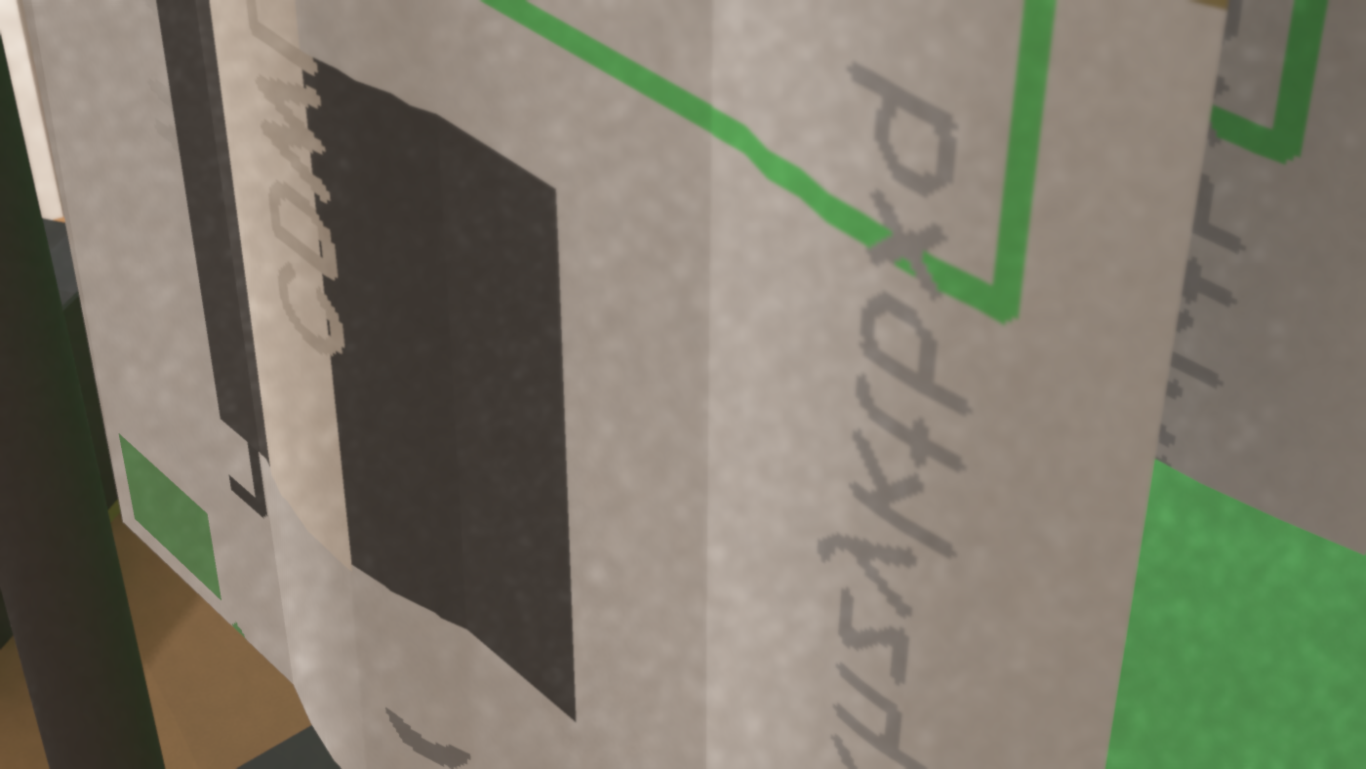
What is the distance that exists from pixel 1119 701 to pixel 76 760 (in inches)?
8.62

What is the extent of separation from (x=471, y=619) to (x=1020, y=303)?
115 millimetres

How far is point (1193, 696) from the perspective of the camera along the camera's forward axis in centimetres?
43.3

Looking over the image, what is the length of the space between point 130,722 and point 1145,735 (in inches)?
8.36

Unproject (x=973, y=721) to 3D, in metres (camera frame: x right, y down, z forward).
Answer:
(0.024, 0.028, 0.184)

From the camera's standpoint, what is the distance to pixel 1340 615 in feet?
1.28

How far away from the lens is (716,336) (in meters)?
0.20

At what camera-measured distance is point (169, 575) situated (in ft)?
1.99

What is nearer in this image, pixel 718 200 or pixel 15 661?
pixel 718 200

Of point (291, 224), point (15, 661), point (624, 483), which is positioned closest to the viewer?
point (624, 483)

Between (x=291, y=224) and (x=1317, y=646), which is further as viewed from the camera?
(x=1317, y=646)

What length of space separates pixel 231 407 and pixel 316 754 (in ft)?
0.87

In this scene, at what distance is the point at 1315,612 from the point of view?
0.40m

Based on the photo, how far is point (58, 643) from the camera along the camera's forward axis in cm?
44.7

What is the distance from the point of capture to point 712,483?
0.674 feet

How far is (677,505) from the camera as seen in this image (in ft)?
0.70

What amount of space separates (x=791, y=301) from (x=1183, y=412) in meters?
0.04

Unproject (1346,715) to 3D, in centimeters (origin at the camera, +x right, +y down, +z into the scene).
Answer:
(12.0, 6.0, 39.8)

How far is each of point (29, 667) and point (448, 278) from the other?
0.26 metres

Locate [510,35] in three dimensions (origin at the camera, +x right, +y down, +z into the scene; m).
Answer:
(-0.016, -0.032, 0.202)

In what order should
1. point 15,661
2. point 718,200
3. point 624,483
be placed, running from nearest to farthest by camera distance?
point 718,200 → point 624,483 → point 15,661

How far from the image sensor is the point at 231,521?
30.5 cm

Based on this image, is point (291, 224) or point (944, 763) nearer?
point (944, 763)
